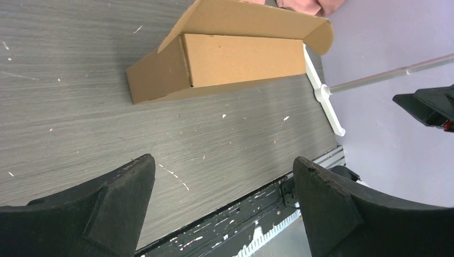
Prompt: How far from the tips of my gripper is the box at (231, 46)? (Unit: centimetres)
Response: 20

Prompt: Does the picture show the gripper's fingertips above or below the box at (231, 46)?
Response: below

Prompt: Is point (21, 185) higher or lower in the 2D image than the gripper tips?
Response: lower

